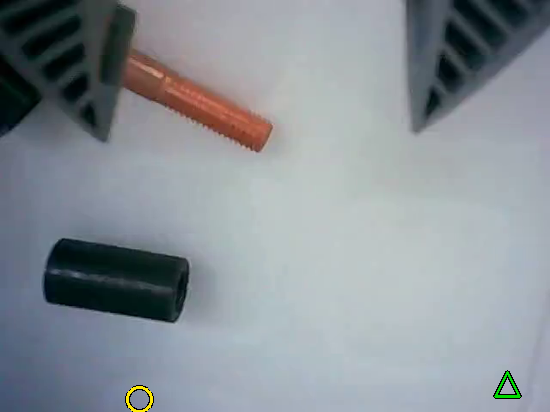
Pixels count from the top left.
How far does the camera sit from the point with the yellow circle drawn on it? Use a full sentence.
The image puts the point with the yellow circle drawn on it at a depth of 18.8 centimetres.
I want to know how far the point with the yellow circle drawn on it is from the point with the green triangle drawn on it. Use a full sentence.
The 3D distance between the point with the yellow circle drawn on it and the point with the green triangle drawn on it comes to 18.1 centimetres.
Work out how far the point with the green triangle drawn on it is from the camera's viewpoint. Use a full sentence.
The distance between the lens and the point with the green triangle drawn on it is 19.3 centimetres.
